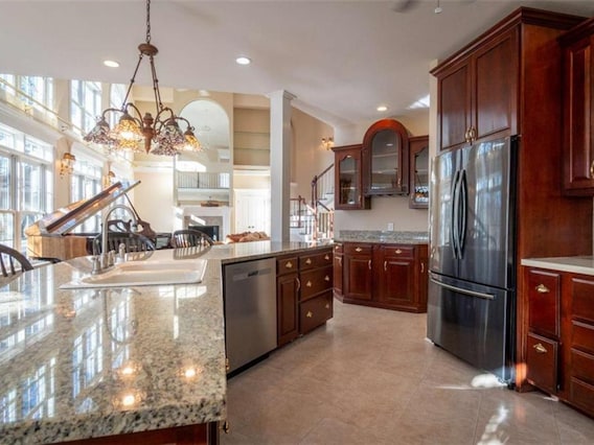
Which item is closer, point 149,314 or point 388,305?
point 149,314

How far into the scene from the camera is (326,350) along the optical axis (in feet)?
9.87

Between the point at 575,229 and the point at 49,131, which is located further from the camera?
the point at 49,131

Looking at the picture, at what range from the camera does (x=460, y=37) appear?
9.06 ft

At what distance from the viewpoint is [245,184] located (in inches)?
458

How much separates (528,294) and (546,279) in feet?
0.54

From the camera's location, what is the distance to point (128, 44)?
305 cm

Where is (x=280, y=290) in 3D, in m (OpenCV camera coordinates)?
(-0.14, 0.60, 2.96)

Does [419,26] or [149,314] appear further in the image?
[419,26]

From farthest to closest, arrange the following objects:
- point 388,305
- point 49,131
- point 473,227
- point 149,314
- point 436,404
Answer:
point 49,131, point 388,305, point 473,227, point 436,404, point 149,314

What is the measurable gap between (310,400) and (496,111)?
239 cm

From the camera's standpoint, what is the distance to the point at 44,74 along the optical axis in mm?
3787

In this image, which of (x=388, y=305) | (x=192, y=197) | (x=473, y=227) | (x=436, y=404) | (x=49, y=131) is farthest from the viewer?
(x=192, y=197)

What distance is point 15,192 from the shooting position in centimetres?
550

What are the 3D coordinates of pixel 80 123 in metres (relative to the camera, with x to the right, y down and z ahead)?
(-4.98, -2.27, 8.02)

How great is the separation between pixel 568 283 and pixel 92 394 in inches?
96.1

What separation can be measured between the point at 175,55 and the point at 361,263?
3217 mm

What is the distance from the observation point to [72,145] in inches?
295

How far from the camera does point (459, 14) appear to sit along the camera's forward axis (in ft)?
8.05

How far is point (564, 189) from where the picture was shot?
229 cm

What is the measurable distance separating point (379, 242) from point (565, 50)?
106 inches

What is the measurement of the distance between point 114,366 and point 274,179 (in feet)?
11.8

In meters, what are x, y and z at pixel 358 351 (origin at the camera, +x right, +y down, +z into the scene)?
(0.54, 1.14, 2.99)
